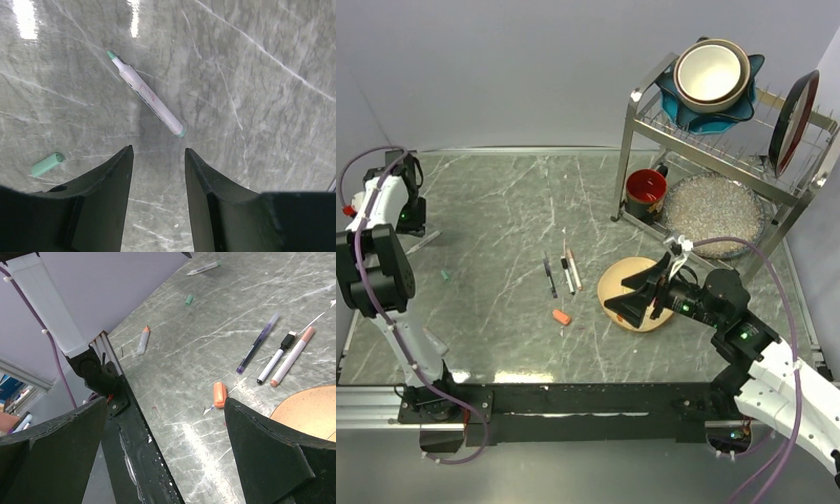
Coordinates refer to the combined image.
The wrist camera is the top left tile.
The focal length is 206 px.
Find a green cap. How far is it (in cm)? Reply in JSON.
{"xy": [47, 164], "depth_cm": 20.8}
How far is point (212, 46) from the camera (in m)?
0.199
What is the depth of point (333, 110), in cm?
27.6
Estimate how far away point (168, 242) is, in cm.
32.7
